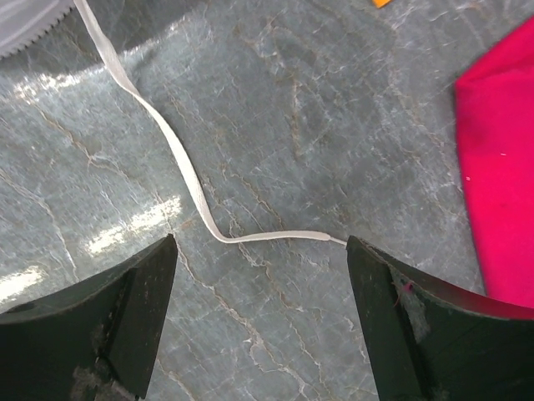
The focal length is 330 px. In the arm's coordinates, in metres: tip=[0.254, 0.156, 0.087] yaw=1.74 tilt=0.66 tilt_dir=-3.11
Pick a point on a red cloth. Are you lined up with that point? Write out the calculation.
Red cloth: pixel (496, 89)
Where the gripper would land if lowered vertically: (249, 207)
Offset right in the image ≈ 0.149 m
Offset up in the image ≈ 0.076 m
Image right, in the arm's axes = (cos(yaw), sin(yaw)) = (cos(1.74), sin(1.74)) = (-0.168, 0.986)
Image up, in the arm's axes = (-sin(yaw), cos(yaw)) = (-0.986, -0.168)
Move = offset right × image right + offset up × image up = 0.149 × (-0.168, 0.986) + 0.076 × (-0.986, -0.168) = (-0.100, 0.134) m
New position = tip + move = (0.254, 0.156) + (-0.100, 0.134) = (0.154, 0.290) m
Distance to move = √((-0.100)² + 0.134²) = 0.167 m
Lined up (within 0.02 m)? 0.167 ≥ 0.02, so no
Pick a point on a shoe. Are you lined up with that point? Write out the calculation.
Shoe: pixel (27, 20)
Where the gripper would land if lowered vertically: (249, 207)
Offset right in the image ≈ -0.113 m
Offset up in the image ≈ 0.108 m
Image right, in the arm's axes = (cos(yaw), sin(yaw)) = (cos(1.74), sin(1.74)) = (-0.168, 0.986)
Image up, in the arm's axes = (-sin(yaw), cos(yaw)) = (-0.986, -0.168)
Move = offset right × image right + offset up × image up = -0.113 × (-0.168, 0.986) + 0.108 × (-0.986, -0.168) = (-0.088, -0.130) m
New position = tip + move = (0.254, 0.156) + (-0.088, -0.130) = (0.166, 0.026) m
Distance to move = √((-0.088)² + (-0.130)²) = 0.157 m
Lined up (within 0.02 m)? 0.157 ≥ 0.02, so no
